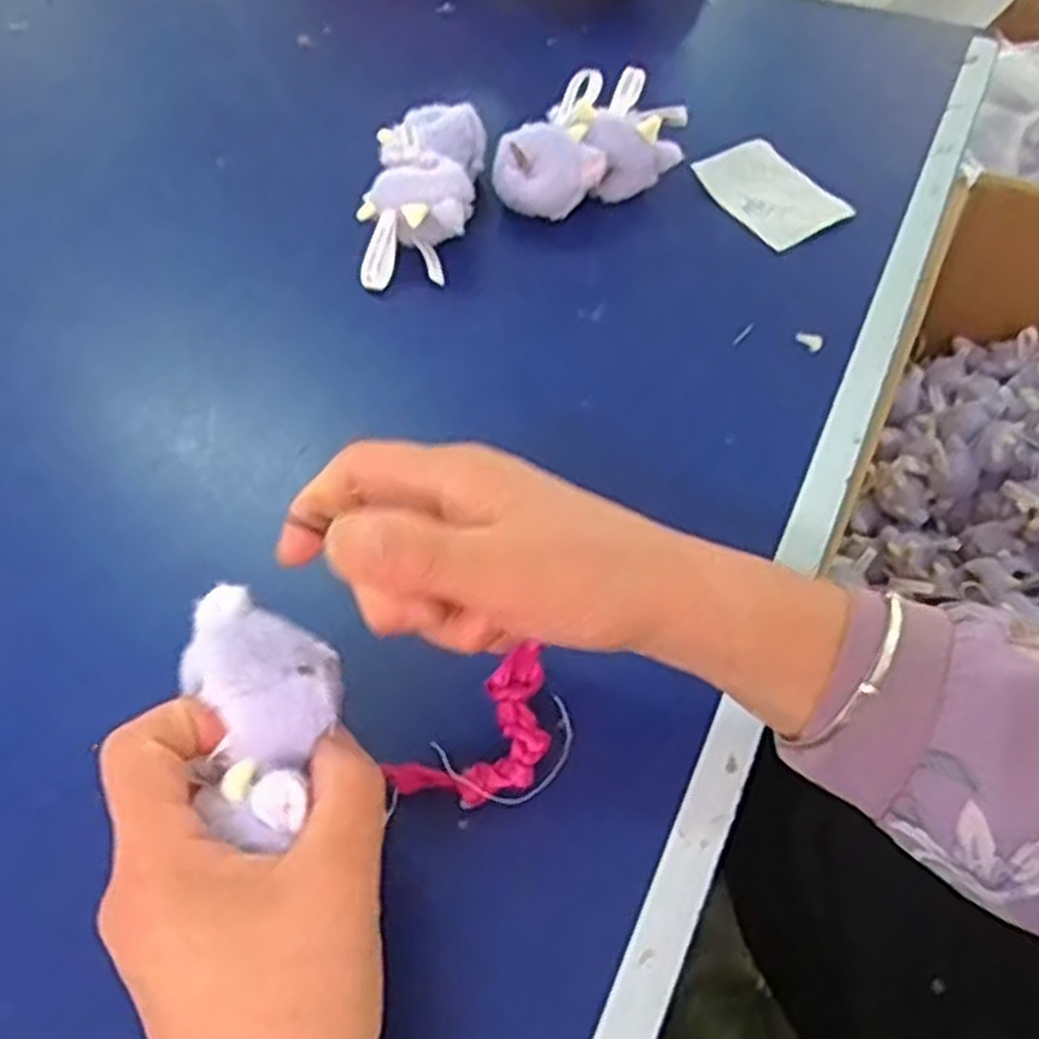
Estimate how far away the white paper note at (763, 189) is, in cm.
58.8
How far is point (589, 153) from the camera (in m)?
0.545
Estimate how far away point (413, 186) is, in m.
0.532
